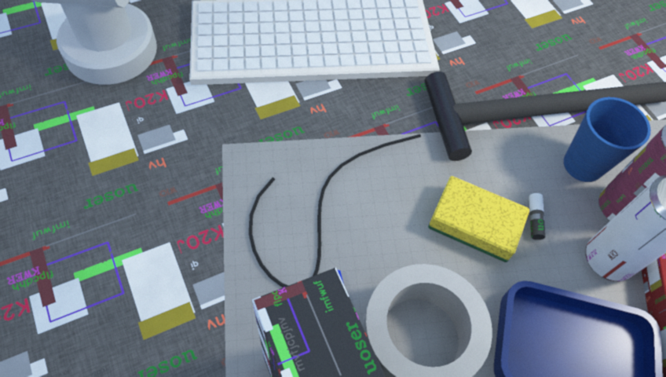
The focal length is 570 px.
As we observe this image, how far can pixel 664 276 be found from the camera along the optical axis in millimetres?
558

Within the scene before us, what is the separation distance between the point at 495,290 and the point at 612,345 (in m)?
0.12

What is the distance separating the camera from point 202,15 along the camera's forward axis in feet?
2.35

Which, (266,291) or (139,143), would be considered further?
(139,143)

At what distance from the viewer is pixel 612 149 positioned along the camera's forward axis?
1.893ft

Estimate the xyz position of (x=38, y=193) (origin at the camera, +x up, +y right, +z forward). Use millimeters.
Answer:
(-5, -309, 602)

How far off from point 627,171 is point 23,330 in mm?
604

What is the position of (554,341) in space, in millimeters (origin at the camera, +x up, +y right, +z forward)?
(-147, 214, 553)

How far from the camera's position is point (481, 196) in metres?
0.60

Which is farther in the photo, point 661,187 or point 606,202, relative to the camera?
point 606,202

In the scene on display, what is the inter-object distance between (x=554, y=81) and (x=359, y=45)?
0.821 ft

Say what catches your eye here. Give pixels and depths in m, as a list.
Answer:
- battery (536, 217): 0.607 m
- keyboard (309, 40): 0.707 m
- sponge (479, 219): 0.587 m
- cup (613, 128): 0.629 m

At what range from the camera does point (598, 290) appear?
0.58m

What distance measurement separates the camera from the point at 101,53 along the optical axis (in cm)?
65.6

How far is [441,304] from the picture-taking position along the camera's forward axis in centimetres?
55.8

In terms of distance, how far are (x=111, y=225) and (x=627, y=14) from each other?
2.356 feet

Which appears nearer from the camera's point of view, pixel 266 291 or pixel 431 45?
pixel 266 291

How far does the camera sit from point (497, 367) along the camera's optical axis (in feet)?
1.74
